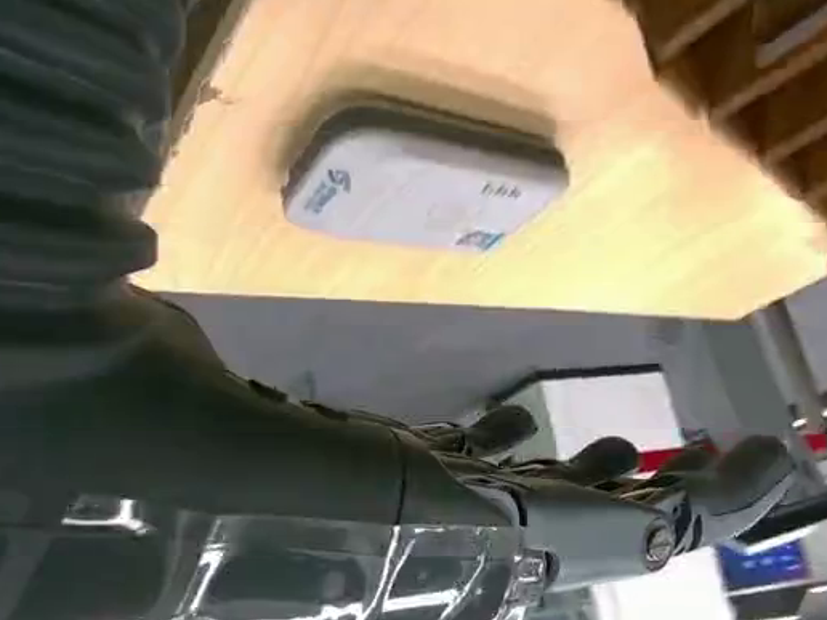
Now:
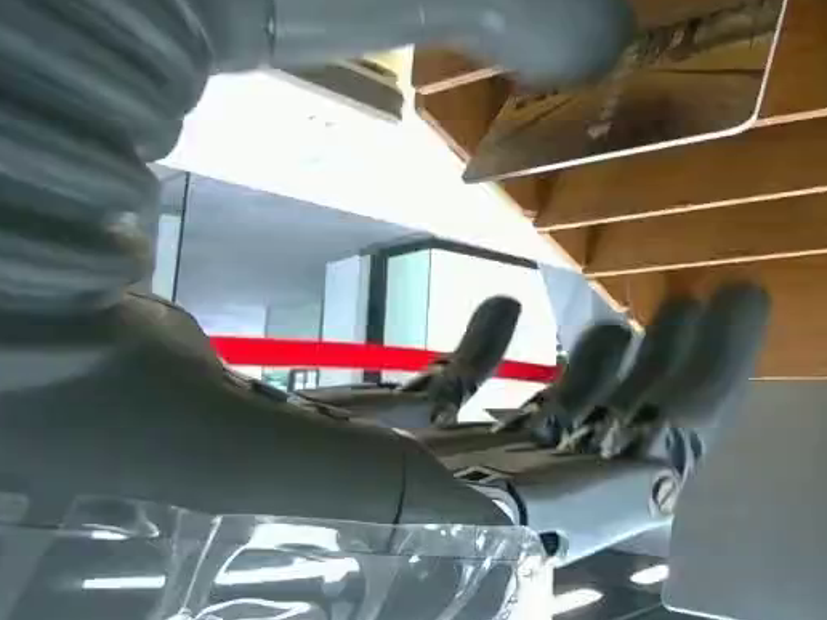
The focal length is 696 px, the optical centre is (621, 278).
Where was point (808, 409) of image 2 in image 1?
out of view
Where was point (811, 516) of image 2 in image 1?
out of view
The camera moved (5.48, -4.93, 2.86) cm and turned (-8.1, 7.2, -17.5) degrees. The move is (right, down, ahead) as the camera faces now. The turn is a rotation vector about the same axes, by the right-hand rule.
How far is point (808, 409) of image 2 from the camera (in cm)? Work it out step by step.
Match in image 1: out of view, so can't triangulate
Depth by eye ≈ 32.9 cm
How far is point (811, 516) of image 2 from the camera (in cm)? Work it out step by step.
Match in image 1: out of view, so can't triangulate
Depth by eye ≈ 31.0 cm
